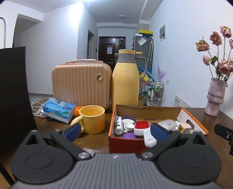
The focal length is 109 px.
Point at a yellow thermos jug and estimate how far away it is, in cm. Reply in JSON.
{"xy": [125, 81], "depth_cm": 48.6}
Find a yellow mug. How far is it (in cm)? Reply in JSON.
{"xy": [93, 119], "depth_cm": 35.3}
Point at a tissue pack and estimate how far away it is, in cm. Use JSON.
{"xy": [58, 110], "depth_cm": 40.3}
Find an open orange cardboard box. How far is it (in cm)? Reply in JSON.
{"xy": [147, 110], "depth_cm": 47.3}
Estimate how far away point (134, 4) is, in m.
2.180
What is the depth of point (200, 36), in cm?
77.8
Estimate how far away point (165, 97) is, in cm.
192.3
